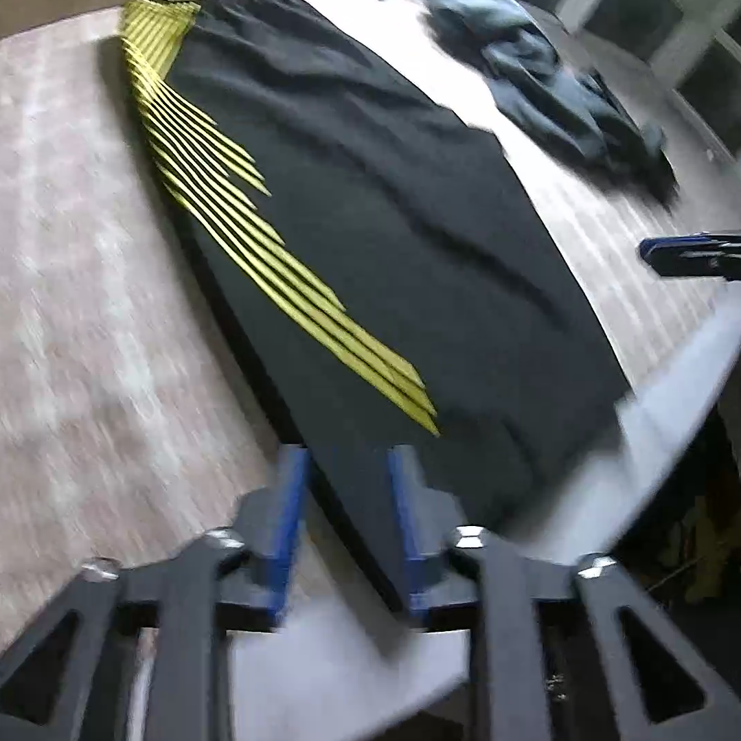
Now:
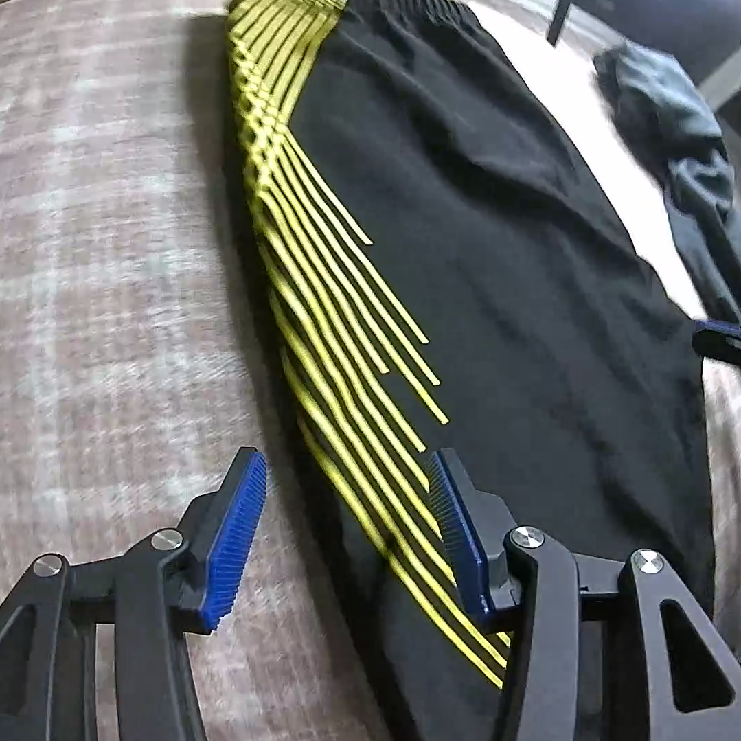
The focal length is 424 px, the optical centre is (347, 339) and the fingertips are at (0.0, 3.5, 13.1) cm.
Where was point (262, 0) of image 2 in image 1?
[138, 15]
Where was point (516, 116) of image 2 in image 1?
[318, 42]
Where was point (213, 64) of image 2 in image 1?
[116, 65]
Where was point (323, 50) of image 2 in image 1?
[185, 38]
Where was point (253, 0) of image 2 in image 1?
[135, 21]
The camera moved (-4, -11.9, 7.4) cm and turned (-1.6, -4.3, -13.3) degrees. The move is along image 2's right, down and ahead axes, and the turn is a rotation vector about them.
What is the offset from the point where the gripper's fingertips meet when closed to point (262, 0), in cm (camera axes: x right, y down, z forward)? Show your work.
Match in image 1: (138, 15)
Lens distortion: too large to triangulate
Depth ≈ 18.7 cm
Right of the camera ≈ -5.0 cm
Down from the camera ≈ -20.1 cm
Offset = (right, down, depth) - fingertips = (-5.0, -20.1, 18.7) - (0.0, 3.5, 13.1) = (-5.0, -23.6, 5.6) cm
Is that point where the fingertips would close? no
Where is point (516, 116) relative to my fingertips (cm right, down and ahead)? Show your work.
Match in image 1: (318, 42)
Lens distortion: too large to triangulate
Depth ≈ 21.6 cm
Right of the camera ≈ 10.3 cm
Down from the camera ≈ -13.5 cm
Offset = (right, down, depth) - fingertips = (10.3, -13.5, 21.6) - (0.0, 3.5, 13.1) = (10.3, -17.0, 8.5) cm
Is that point where the fingertips would close? no
